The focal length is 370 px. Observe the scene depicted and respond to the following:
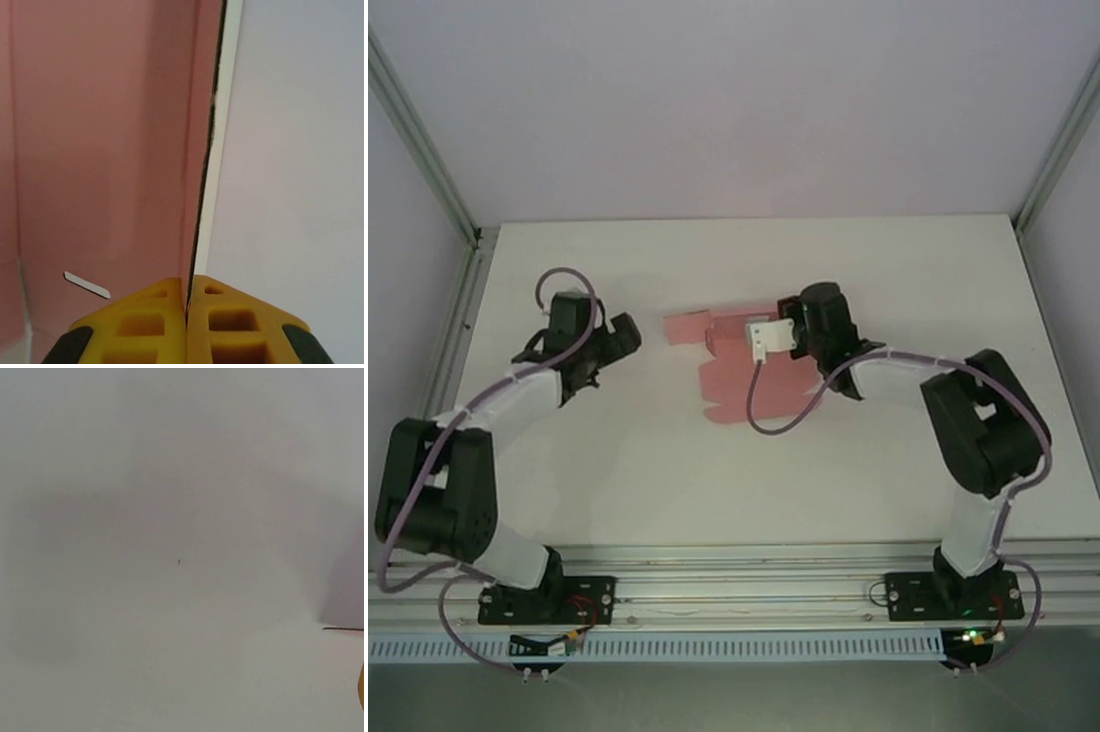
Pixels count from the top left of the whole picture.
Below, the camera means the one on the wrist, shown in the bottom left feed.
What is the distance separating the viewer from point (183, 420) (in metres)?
0.22

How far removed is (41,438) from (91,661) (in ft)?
0.38

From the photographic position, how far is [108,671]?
174mm

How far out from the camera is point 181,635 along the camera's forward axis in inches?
7.41

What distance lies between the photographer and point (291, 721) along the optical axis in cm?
19.7

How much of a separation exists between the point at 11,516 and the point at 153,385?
0.11 m

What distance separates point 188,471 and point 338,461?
0.11 m

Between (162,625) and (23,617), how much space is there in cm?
6.5

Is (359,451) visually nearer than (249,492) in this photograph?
No

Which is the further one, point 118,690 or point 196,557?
point 196,557

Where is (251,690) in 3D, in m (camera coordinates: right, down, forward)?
(0.036, 0.072, 0.193)

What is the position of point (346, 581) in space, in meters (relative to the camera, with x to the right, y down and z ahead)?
(0.099, 0.019, 0.226)

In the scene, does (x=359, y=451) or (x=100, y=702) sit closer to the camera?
(x=100, y=702)

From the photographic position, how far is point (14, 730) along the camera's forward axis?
0.516 ft

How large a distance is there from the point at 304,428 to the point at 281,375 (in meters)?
0.04

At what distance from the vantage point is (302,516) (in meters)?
0.23

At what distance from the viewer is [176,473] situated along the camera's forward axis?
20.7 cm

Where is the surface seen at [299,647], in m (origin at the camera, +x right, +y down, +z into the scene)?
(0.065, 0.054, 0.207)

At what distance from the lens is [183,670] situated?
7.28 inches

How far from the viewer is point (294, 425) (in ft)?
0.79

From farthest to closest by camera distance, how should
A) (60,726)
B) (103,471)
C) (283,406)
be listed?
1. (283,406)
2. (103,471)
3. (60,726)

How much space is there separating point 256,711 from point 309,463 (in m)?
0.15

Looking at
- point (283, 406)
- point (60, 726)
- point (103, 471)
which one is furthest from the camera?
point (283, 406)
